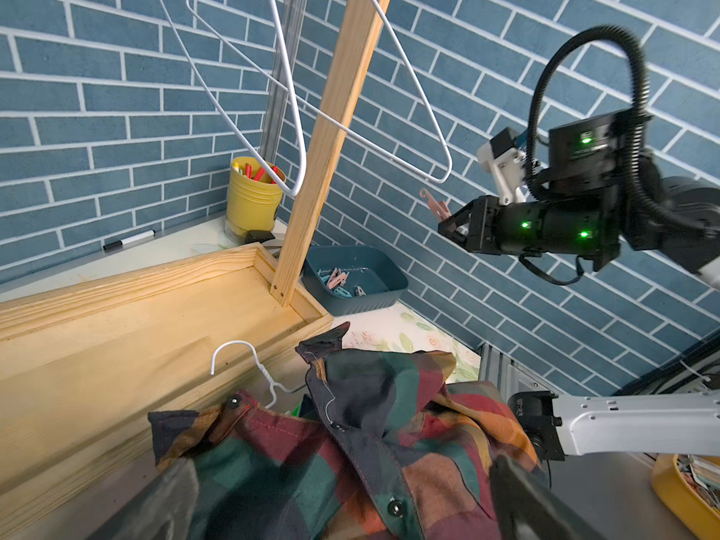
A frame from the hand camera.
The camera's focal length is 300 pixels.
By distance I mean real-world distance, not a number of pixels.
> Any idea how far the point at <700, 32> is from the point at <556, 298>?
42 centimetres
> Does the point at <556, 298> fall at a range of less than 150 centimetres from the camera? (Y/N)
Y
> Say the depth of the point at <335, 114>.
41 centimetres
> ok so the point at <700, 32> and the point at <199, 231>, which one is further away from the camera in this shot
The point at <199, 231>
